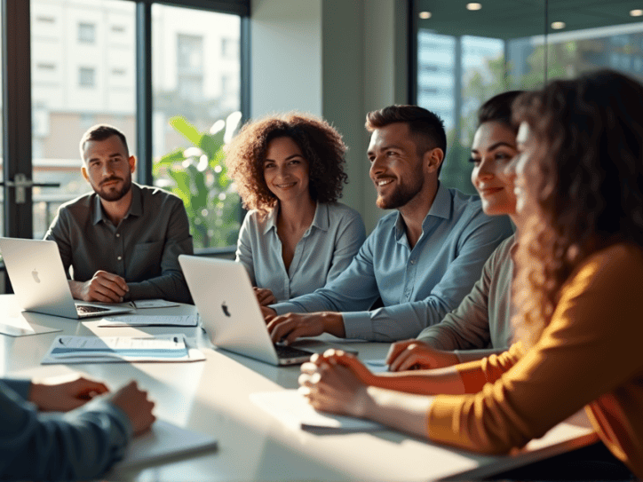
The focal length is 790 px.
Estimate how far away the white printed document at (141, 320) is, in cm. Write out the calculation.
Edges: (100, 321), (198, 319)
True span ≈ 29.8 cm
Apparent span = √((198 − 100)² + (321 − 319)²) = 98 px
Depth = focal length × true span / apparent span = 790 × 29.8 / 98 = 240.2 cm
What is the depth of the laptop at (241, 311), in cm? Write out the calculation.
Edges: (188, 255), (278, 365)
True span ≈ 34.3 cm
Apparent span = √((278 − 188)² + (365 − 255)²) = 142 px
Depth = focal length × true span / apparent span = 790 × 34.3 / 142 = 190.8 cm
